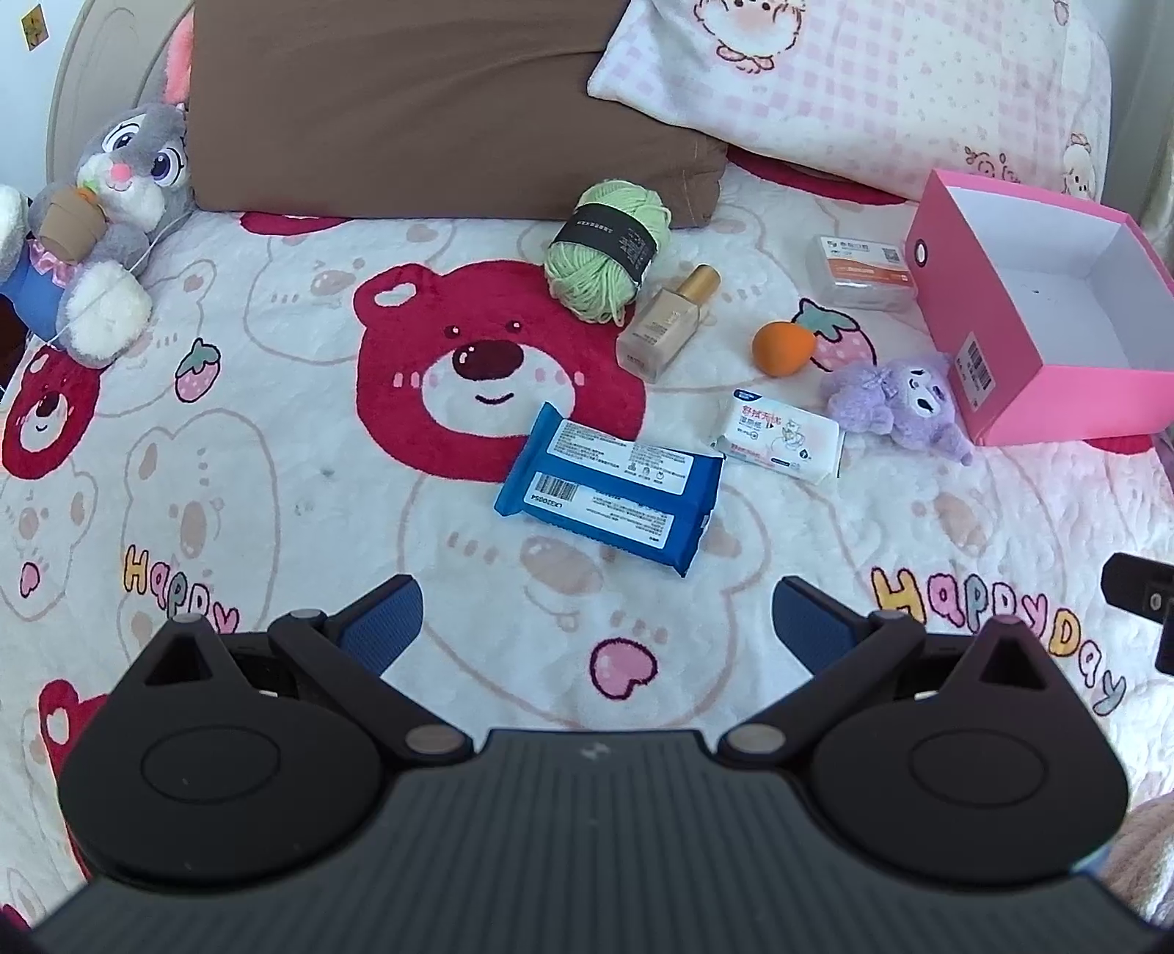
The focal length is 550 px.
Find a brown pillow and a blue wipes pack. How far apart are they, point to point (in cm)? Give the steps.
Brown pillow: at (441, 103), depth: about 41.8 cm
Blue wipes pack: at (607, 486), depth: about 33.8 cm
Gap in the image plane: about 37.3 cm
Depth gap = 41.8 - 33.8 = 8.0 cm
Distance = sqrt(gap in the image plane^2 + depth gap^2) = sqrt(37.3^2 + 8.0^2) = 38.1 cm
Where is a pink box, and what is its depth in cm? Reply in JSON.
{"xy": [954, 346], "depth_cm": 35.8}
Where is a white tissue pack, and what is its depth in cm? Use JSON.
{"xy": [778, 435], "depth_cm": 34.5}
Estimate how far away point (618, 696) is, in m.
0.287
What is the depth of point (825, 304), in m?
0.415
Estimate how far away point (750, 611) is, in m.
0.304
